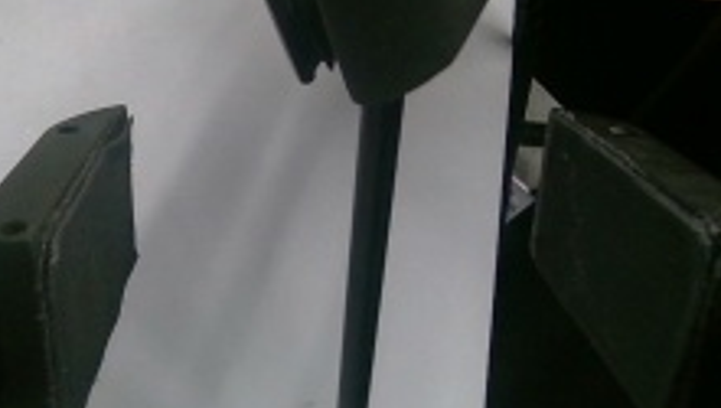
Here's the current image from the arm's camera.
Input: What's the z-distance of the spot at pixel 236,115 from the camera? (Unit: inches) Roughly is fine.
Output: 8 inches
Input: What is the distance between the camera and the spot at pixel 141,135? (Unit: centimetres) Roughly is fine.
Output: 18 centimetres
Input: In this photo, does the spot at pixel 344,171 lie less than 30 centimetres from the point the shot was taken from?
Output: yes
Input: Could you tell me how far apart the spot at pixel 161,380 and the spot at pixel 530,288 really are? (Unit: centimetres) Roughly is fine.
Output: 15 centimetres
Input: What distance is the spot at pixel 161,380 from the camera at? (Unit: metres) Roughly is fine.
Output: 0.15 metres
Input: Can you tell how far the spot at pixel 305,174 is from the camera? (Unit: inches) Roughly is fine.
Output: 8 inches
